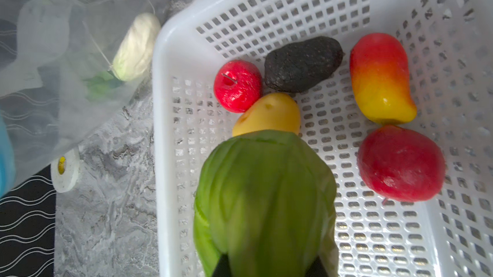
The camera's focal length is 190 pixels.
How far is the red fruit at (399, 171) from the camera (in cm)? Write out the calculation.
Real size ≈ 5.1 cm
Edge pixels: (392, 199), (410, 130)
Apparent size = √((410 − 392)² + (199 − 130)²) = 71 px
Distance from the camera = focal length × real size ÷ apparent size = 190 × 5.1 ÷ 71 = 13.6 cm
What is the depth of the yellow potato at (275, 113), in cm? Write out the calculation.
Real size ≈ 6.3 cm
Edge pixels: (242, 115), (299, 112)
Apparent size = √((299 − 242)² + (115 − 112)²) = 57 px
Distance from the camera = focal length × real size ÷ apparent size = 190 × 6.3 ÷ 57 = 21.0 cm
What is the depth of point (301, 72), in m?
0.19
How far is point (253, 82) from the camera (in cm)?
21.7
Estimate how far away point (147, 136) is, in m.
0.36
